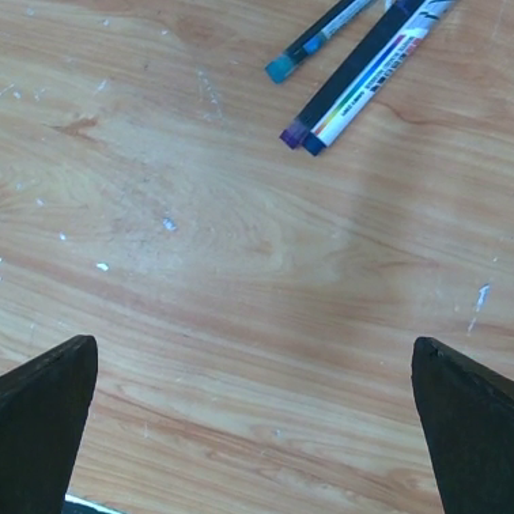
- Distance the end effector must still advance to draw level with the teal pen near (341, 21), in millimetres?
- ~157 mm
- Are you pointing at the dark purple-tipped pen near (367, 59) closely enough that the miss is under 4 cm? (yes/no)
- no
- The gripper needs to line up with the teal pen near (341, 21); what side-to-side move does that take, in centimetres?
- right by 4.4 cm
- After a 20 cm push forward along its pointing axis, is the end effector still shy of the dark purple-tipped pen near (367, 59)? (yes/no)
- no
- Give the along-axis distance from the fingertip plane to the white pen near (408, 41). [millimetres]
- ~146 mm
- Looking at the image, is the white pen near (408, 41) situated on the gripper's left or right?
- right
